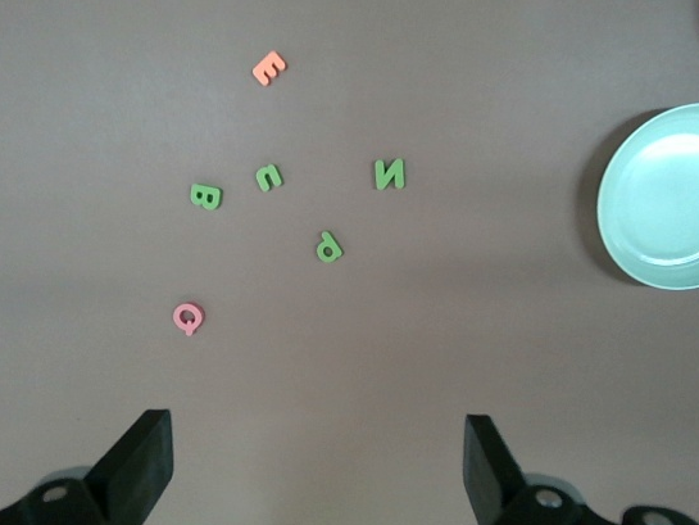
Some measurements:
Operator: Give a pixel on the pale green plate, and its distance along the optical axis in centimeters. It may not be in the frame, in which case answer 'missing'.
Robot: (682,198), 54.0cm
